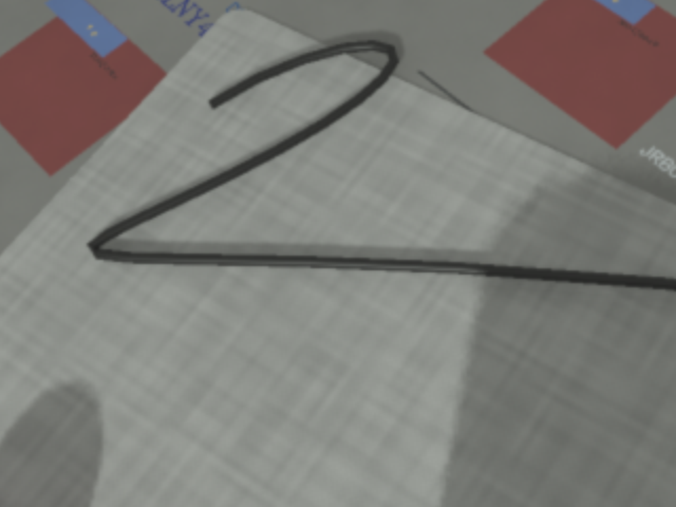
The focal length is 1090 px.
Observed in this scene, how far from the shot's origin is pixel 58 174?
1.487 ft

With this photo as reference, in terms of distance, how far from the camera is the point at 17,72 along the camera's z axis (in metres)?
0.486

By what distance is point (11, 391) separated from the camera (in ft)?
1.331

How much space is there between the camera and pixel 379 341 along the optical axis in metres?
0.385

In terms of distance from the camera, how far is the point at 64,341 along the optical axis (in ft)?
1.351

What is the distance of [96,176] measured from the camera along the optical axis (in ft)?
1.469
